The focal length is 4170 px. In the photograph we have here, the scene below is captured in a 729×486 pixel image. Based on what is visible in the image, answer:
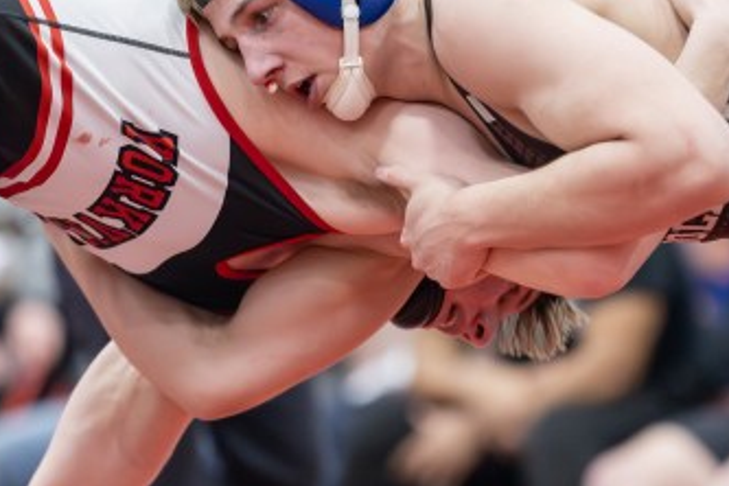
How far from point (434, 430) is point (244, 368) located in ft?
20.3

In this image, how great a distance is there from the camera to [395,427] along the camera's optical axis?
1311 centimetres

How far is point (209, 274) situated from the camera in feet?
21.9

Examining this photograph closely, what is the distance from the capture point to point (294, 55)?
6.07m

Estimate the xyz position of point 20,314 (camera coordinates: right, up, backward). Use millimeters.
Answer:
(-1190, -246, -14449)

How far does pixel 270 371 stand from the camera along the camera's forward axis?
21.5ft

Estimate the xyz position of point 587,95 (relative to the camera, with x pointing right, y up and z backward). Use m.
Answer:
(0.31, 0.20, -5.72)

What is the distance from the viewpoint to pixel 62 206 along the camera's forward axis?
21.0ft

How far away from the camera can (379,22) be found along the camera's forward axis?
6.11 m

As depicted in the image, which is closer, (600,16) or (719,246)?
(600,16)

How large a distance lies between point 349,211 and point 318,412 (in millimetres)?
3363

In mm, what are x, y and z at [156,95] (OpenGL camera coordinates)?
(-310, 220, -6225)

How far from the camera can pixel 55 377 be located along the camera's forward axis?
564 inches

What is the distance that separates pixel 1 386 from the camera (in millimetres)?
14246

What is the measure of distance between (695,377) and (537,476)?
1.89 ft

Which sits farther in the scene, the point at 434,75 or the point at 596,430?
the point at 596,430

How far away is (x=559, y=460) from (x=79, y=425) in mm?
4518

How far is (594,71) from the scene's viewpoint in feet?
18.7

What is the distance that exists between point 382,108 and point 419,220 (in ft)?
0.93

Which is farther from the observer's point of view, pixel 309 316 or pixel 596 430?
pixel 596 430

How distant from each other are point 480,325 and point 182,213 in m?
0.66
